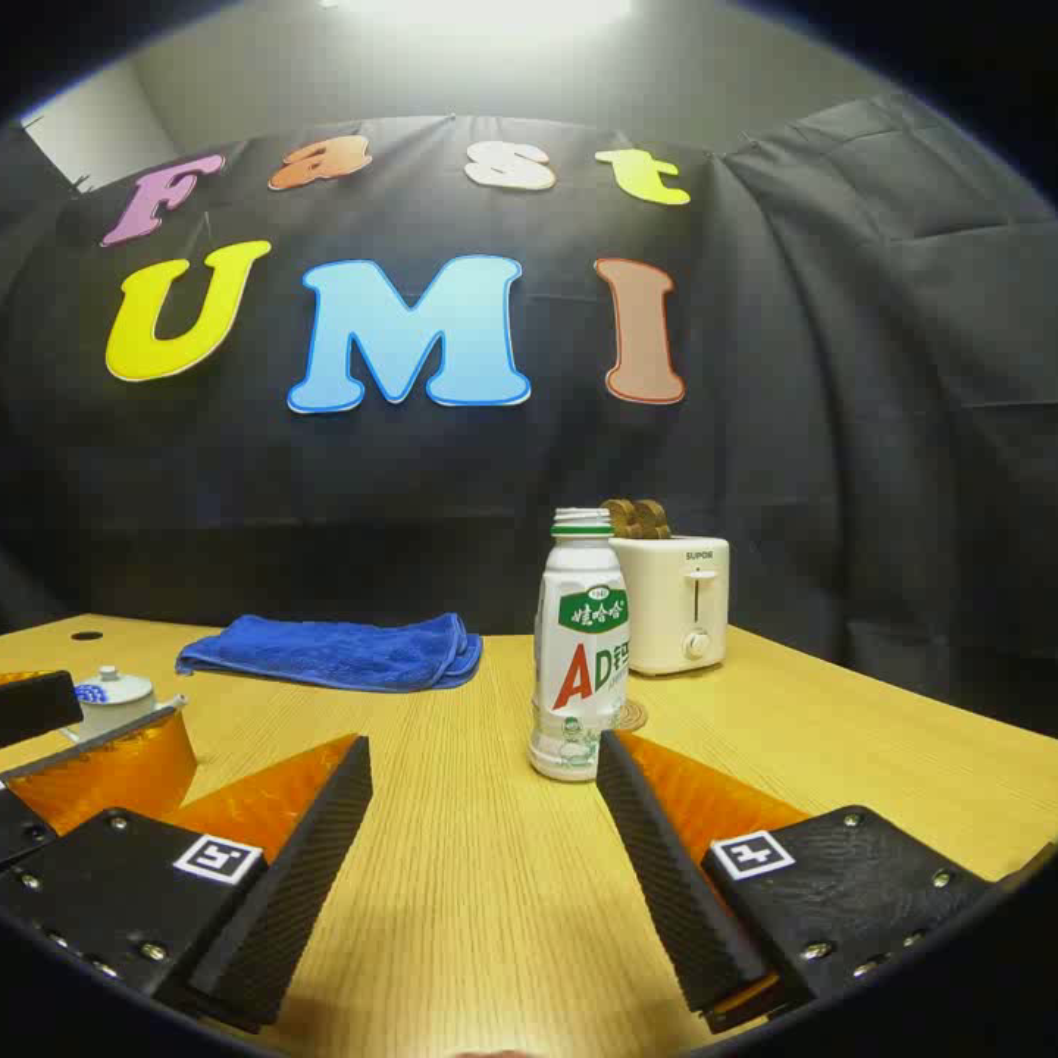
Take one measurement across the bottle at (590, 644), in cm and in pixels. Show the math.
Physical size ≈ 5.8 cm
Edges: (535, 642), (628, 646)
Size in pixels = √((628 - 535)² + (646 - 642)²) = 93 px
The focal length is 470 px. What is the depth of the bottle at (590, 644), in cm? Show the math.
Depth = focal length × physical size / size in pixels = 470 × 5.8 / 93 = 29.3 cm
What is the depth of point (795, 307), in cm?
65.9
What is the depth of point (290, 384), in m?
0.64
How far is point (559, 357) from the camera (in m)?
0.67
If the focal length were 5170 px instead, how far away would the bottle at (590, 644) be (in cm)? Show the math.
Depth = focal length × physical size / size in pixels = 5170 × 5.8 / 93 = 322.4 cm
